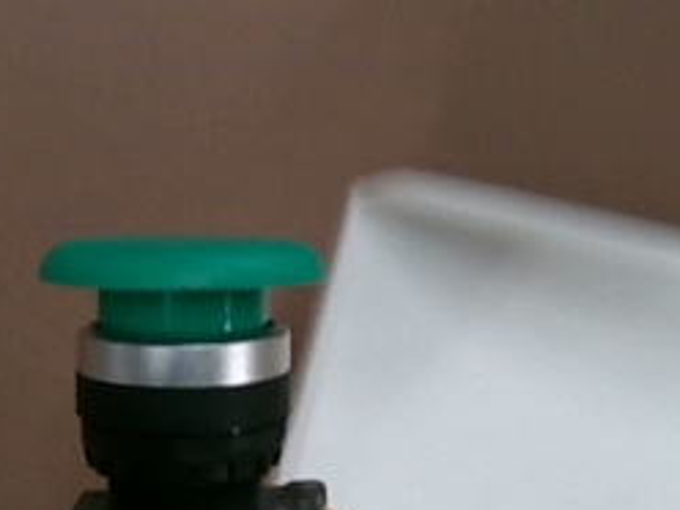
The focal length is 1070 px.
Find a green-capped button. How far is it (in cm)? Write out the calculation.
Location: (168, 289)
Edges: (182, 239), (182, 341)
Apparent size = 341 − 239 = 102 px
Real size ≈ 1.3 cm
Depth = focal length × real size ÷ apparent size = 1070 × 1.3 ÷ 102 = 13.6 cm
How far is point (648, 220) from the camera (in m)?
0.35
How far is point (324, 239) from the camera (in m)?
0.34
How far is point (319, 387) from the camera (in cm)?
27.2
